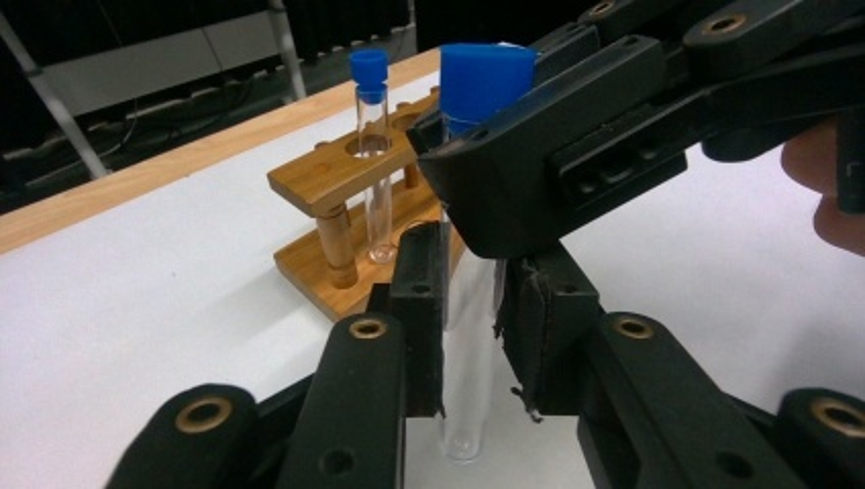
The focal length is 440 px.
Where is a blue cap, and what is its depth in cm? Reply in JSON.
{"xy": [368, 60], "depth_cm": 18.8}
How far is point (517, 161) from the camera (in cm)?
7.2
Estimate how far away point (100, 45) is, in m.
1.51
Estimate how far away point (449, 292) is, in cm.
8.9
